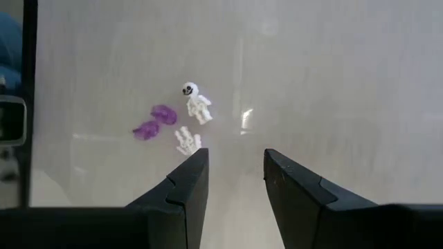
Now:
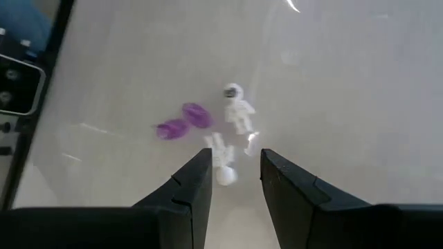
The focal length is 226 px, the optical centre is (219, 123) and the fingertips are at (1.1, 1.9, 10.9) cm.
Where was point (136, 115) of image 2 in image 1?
[114, 123]
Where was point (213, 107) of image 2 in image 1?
[176, 105]
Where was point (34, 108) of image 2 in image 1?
[25, 137]
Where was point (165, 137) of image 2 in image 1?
[142, 138]
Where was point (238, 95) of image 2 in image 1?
[194, 91]
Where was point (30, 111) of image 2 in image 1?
[23, 140]
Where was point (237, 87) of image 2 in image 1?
[192, 85]
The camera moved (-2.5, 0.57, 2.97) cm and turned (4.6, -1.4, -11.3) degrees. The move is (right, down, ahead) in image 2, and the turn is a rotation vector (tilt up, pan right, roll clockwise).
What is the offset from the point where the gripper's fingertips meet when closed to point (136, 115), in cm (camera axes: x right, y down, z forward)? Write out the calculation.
Same point in image 1: (114, 123)
Lens distortion: small
Corrected for the turn = (114, 123) rotated by (-4.6, 1.4, 11.3) degrees = (121, 121)
Disparity in x = 121 - 136 = -15 px
Pixels from centre = 121 - 219 = -98 px
Depth = (focal length * move right - pixels from centre * move ahead) / disparity = (226 * (-2.5) - (-98) * 2.97) / (-15) = (-565 - (-291.06)) / (-15) = -273.94 / (-15) = 18.3 cm
Right of the camera = (x - centre x) * depth / focal length = (136 - 219) * 18.3 / 226 = -6.7 cm
Down from the camera = (y - centre y) * depth / focal length = (115 - 123) * 18.3 / 226 = -0.6 cm
From the fingertips = (right, down, depth) - fingertips = (-6.7, -0.6, 18.3) - (1.1, 1.9, 10.9) = (-7.8, -2.5, 7.4) cm
Between the fingers? no
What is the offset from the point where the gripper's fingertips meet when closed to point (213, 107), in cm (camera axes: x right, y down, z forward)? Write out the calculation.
Same point in image 1: (176, 105)
Lens distortion: small
Corrected for the turn = (176, 105) rotated by (-4.6, 1.4, 11.3) degrees = (184, 116)
Disparity in x = 184 - 213 = -29 px
Pixels from centre = 184 - 219 = -35 px
Depth = (focal length * move right - pixels from centre * move ahead) / disparity = (226 * (-2.5) - (-35) * 2.97) / (-29) = (-565 - (-103.95)) / (-29) = -461.05 / (-29) = 15.9 cm
Right of the camera = (x - centre x) * depth / focal length = (213 - 219) * 15.9 / 226 = -0.4 cm
Down from the camera = (y - centre y) * depth / focal length = (107 - 123) * 15.9 / 226 = -1.1 cm
From the fingertips = (right, down, depth) - fingertips = (-0.4, -1.1, 15.9) - (1.1, 1.9, 10.9) = (-1.5, -3.0, 5.0) cm
Between the fingers? no
